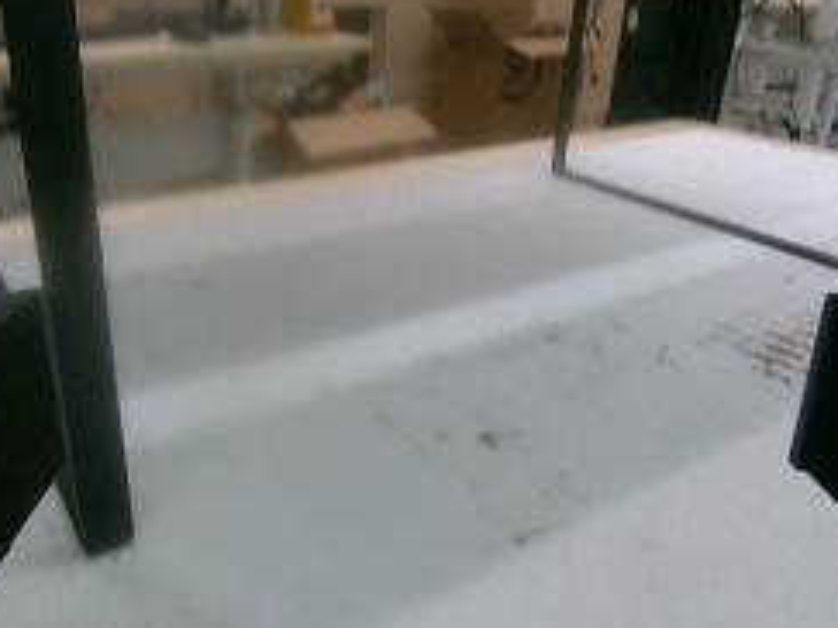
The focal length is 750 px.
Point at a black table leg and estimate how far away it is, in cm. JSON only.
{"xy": [60, 222], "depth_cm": 14.3}
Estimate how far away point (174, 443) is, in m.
0.224
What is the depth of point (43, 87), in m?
0.132
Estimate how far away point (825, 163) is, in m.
0.553
